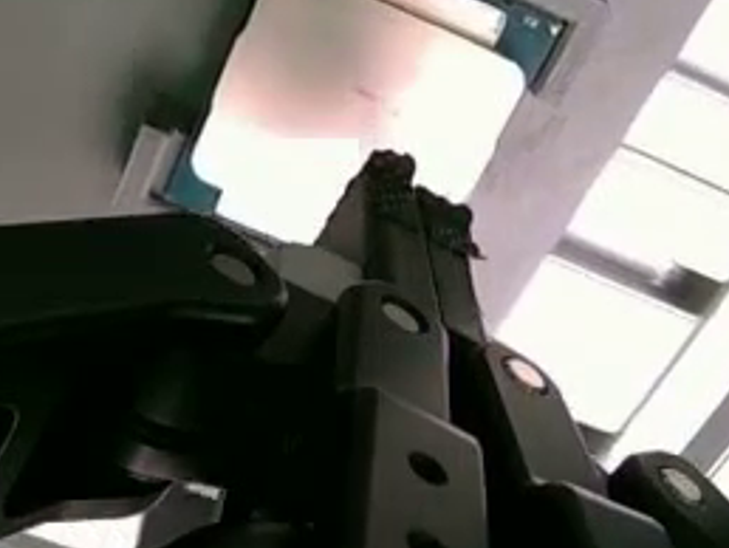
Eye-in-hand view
The surface at (721, 12) closer than 10 centimetres to the lens? True or false? -> False
The surface at (538, 255) closer than 8.3 centimetres to the lens? True or false? -> False
The silvery metal top plate at (343, 94) closer than 12 centimetres to the lens? True or false? -> False
